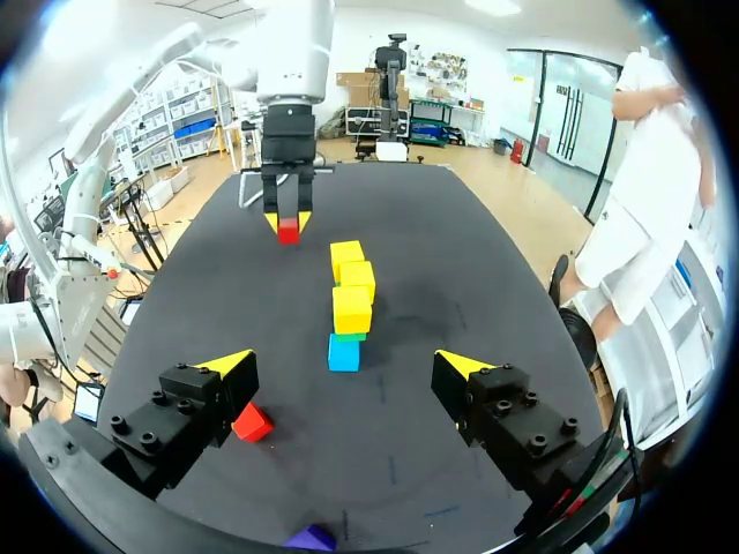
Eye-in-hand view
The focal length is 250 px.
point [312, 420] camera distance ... 20.1 centimeters
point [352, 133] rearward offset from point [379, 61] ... 160.2 centimeters
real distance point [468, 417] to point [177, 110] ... 489.9 centimeters
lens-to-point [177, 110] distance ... 268.9 centimeters
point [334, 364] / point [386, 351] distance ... 6.2 centimeters
